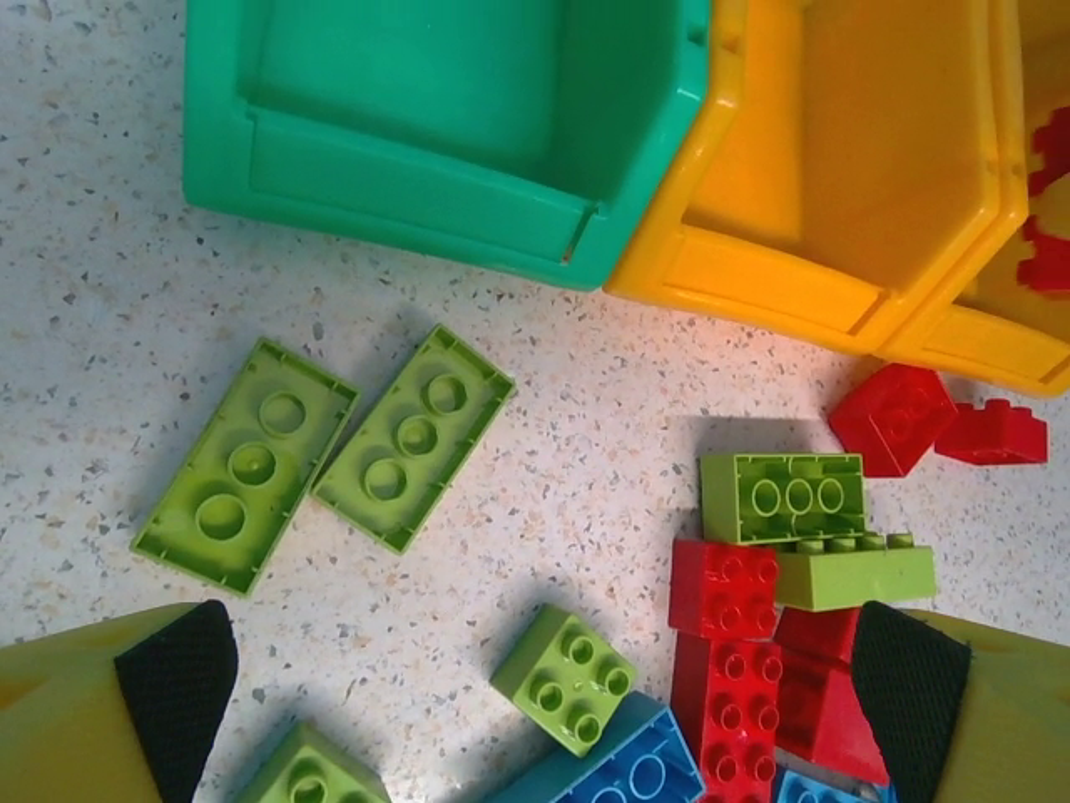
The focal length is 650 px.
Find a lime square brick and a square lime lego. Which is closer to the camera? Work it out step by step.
Lime square brick: at (562, 676), depth ≈ 19.6 cm
Square lime lego: at (306, 770), depth ≈ 16.5 cm
Comparison: 16.5 < 19.6
Closer: square lime lego
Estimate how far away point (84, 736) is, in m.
0.065
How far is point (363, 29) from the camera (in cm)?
21.5
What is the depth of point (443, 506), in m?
0.207
